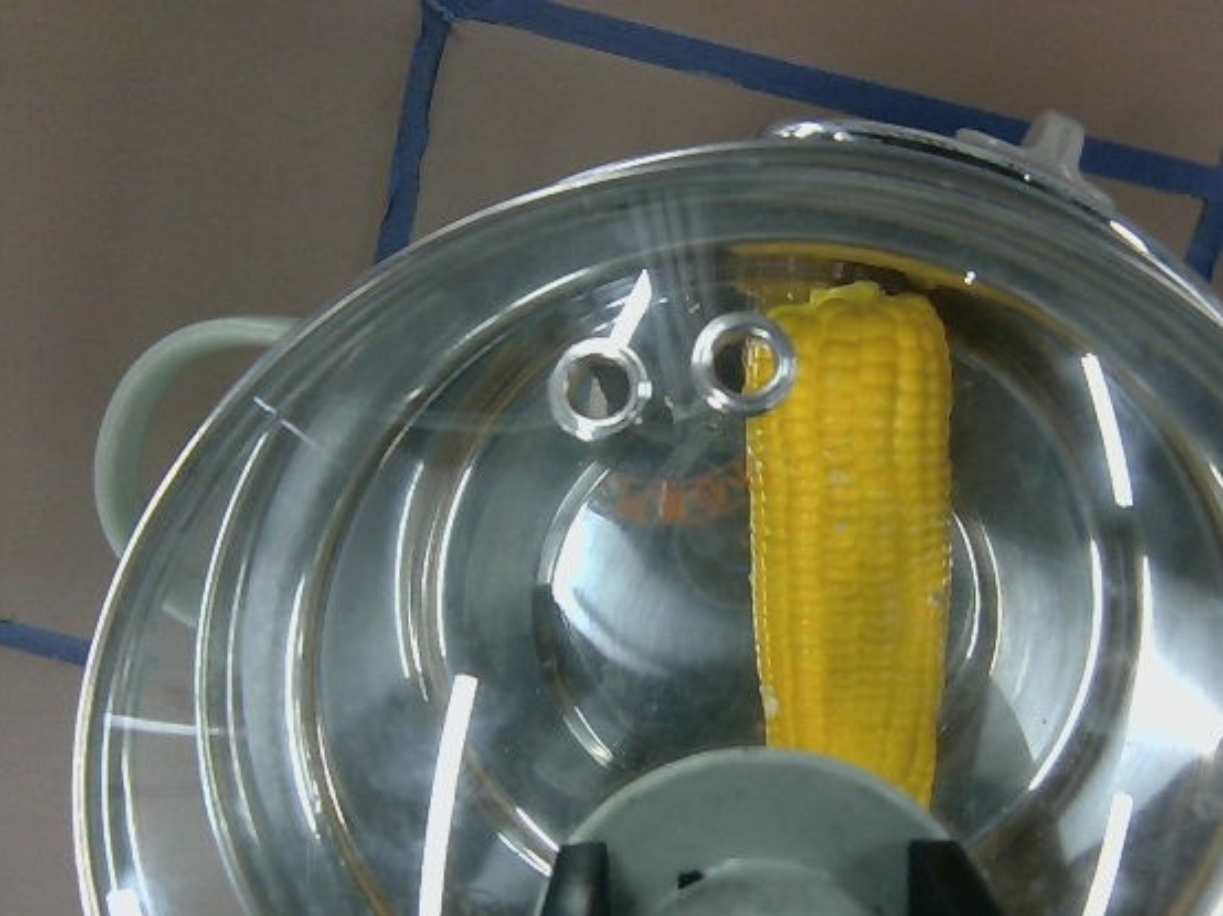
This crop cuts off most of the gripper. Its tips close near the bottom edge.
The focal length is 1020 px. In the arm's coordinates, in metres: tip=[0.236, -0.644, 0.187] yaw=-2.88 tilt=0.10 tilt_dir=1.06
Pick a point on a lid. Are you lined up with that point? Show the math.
Lid: pixel (453, 530)
Where the gripper would land: (760, 906)
Offset right in the picture ≈ -0.079 m
Offset up in the picture ≈ 0.042 m
Picture right, in the arm's axes = (cos(yaw), sin(yaw)) = (cos(-2.88), sin(-2.88)) = (-0.966, -0.259)
Picture up, in the arm's axes = (-sin(yaw), cos(yaw)) = (0.259, -0.966)
Move = offset right × picture right + offset up × picture up = -0.079 × (-0.966, -0.259) + 0.042 × (0.259, -0.966) = (0.087, -0.020) m
New position = tip + move = (0.236, -0.644) + (0.087, -0.020) = (0.323, -0.664) m
Distance to move = √(0.087² + (-0.020)²) = 0.089 m
Lined up (within 0.02 m)? 0.089 ≥ 0.02, so no
